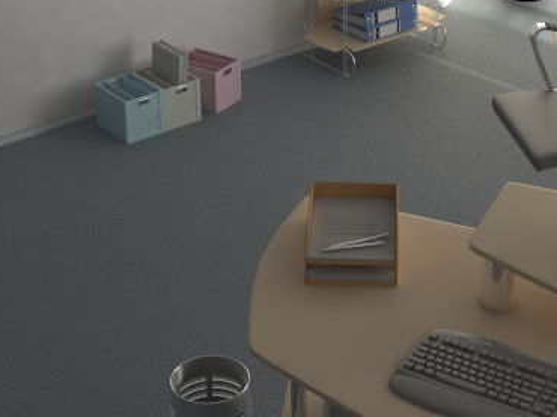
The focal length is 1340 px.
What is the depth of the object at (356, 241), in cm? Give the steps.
Edges: (325, 249), (388, 235)
Physical size ≈ 15.9 cm
Apparent size = √((388 − 325)² + (249 − 235)²) = 65 px
Depth = focal length × physical size ÷ apparent size = 1340 × 15.9 ÷ 65 = 327.8 cm
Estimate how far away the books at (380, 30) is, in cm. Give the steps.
Edges: (333, 23), (416, 28)
Physical size ≈ 39.6 cm
Apparent size = √((416 − 333)² + (28 − 23)²) = 83 px
Depth = focal length × physical size ÷ apparent size = 1340 × 39.6 ÷ 83 = 639.3 cm
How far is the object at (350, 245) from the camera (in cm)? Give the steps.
Edges: (323, 248), (384, 240)
Physical size ≈ 15.1 cm
Apparent size = √((384 − 323)² + (248 − 240)²) = 62 px
Depth = focal length × physical size ÷ apparent size = 1340 × 15.1 ÷ 62 = 326.4 cm
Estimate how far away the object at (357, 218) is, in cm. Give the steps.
Edges: (306, 224), (397, 224)
Physical size ≈ 22.6 cm
Apparent size = 397 − 306 = 91 px
Depth = focal length × physical size ÷ apparent size = 1340 × 22.6 ÷ 91 = 332.8 cm
